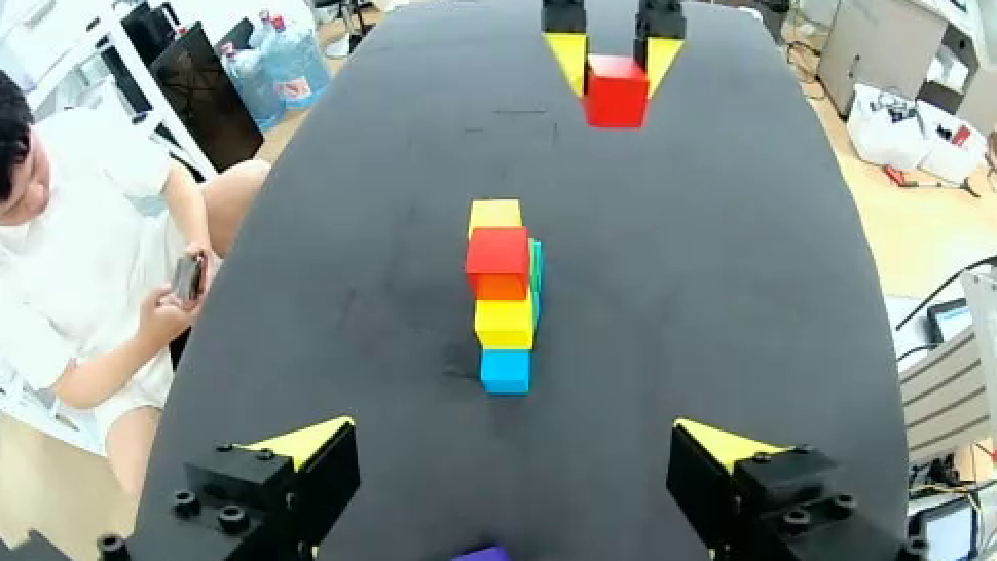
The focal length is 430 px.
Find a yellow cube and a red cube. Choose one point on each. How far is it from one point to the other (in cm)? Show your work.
Yellow cube: at (502, 321), depth: about 23.8 cm
Red cube: at (498, 264), depth: about 22.4 cm
Offset in the image plane: about 3.2 cm
Depth offset = 23.8 - 22.4 = 1.4 cm
Total distance = sqrt(offset in the image plane^2 + depth offset^2) = sqrt(3.2^2 + 1.4^2) = 3.5 cm
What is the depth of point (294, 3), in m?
1.793
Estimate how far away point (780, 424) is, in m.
0.262
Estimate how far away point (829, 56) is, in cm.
152.3
